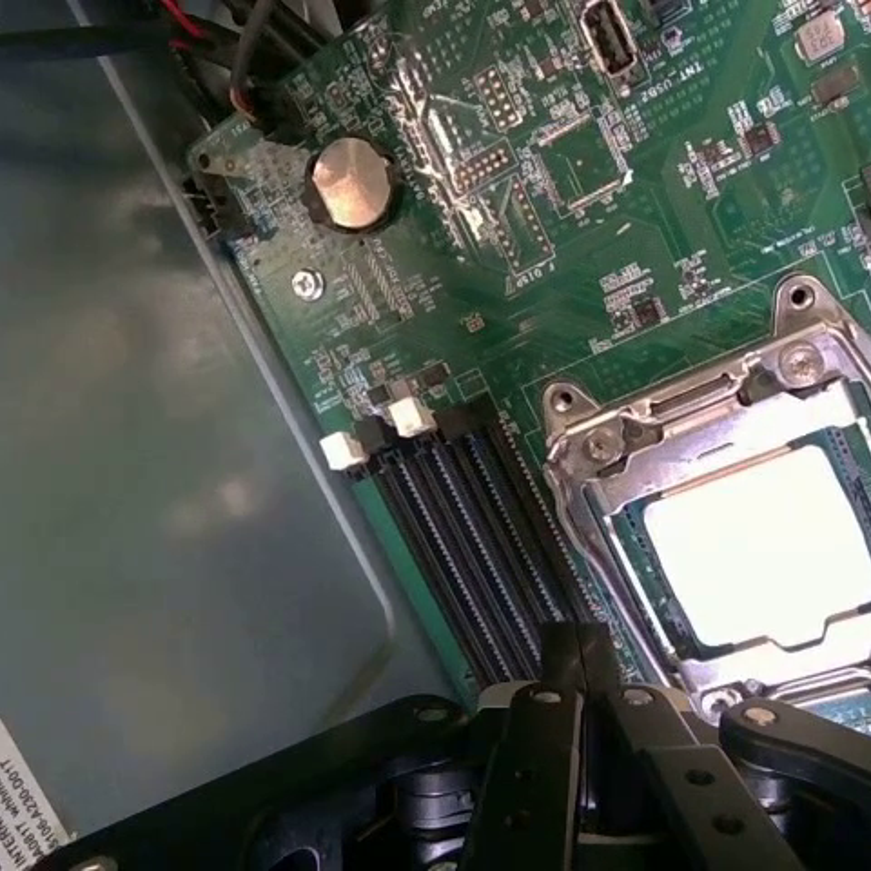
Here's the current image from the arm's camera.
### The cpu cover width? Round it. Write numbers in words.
four centimetres

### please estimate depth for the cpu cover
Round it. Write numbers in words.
sixteen centimetres

